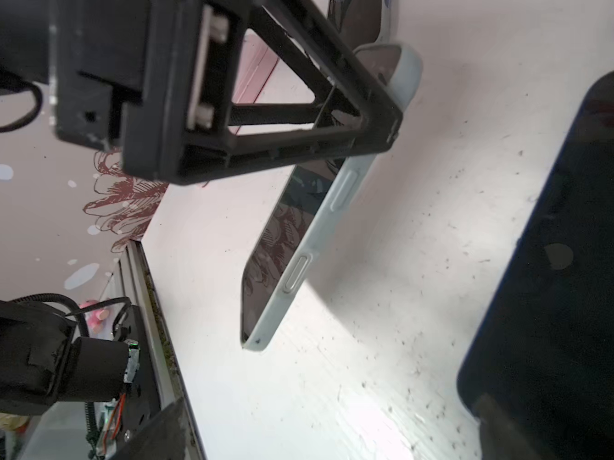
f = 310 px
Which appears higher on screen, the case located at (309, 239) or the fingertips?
The case located at (309, 239).
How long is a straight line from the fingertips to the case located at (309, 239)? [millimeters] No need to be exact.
69 millimetres.
